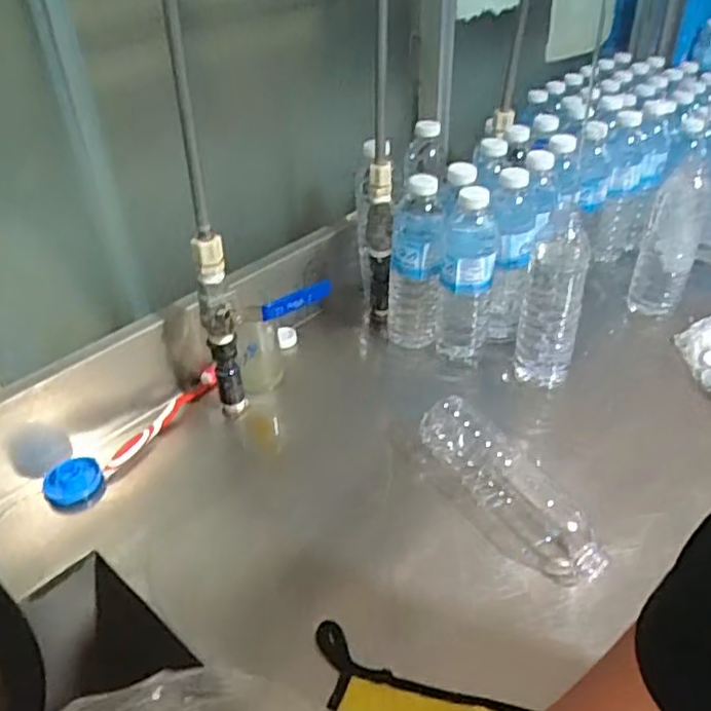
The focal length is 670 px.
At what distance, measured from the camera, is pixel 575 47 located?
48.62 inches

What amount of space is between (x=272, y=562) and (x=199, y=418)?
8.23 inches

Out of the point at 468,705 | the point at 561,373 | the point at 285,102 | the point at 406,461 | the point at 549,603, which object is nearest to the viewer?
the point at 468,705

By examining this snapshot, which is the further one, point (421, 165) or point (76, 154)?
point (421, 165)

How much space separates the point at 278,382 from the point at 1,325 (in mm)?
290

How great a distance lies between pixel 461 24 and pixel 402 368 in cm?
51.2

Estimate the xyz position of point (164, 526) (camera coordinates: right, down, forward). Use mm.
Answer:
(-173, 156, 610)

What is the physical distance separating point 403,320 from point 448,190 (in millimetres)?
162

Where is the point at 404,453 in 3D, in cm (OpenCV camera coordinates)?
(4.9, 9.9, 67.8)

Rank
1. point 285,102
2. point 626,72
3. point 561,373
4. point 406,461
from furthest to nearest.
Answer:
point 626,72, point 285,102, point 561,373, point 406,461

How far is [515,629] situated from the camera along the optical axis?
52.6cm

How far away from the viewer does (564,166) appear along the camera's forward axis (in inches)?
31.77

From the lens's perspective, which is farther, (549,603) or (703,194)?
(703,194)

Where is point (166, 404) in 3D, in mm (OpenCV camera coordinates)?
(-207, 54, 736)

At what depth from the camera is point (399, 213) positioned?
2.534 feet

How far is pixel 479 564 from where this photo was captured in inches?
22.57

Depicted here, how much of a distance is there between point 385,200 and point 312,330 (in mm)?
189

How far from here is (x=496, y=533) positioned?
59.5 cm

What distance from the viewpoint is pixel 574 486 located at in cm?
63.1

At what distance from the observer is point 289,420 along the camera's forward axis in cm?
71.7

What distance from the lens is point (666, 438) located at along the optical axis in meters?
0.699

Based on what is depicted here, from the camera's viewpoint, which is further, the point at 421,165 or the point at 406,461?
the point at 421,165

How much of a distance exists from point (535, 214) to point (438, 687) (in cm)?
51.0
